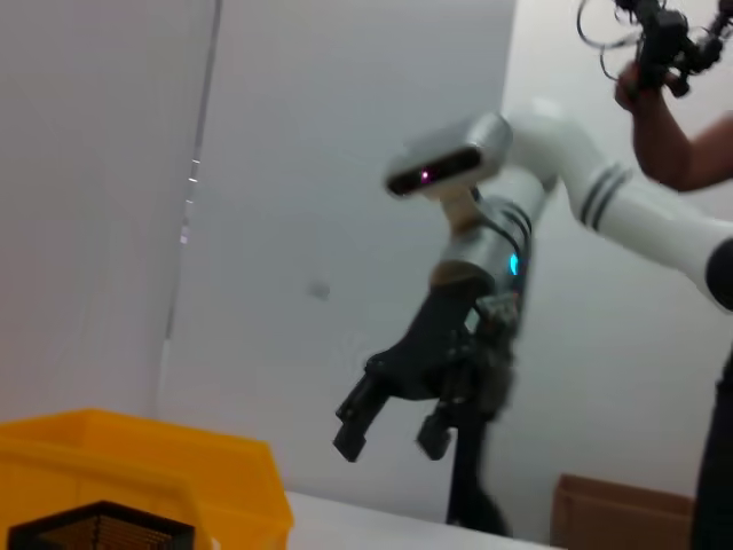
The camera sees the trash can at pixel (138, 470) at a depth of 49 cm.
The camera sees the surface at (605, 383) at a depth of 259 cm.
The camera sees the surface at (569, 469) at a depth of 258 cm.
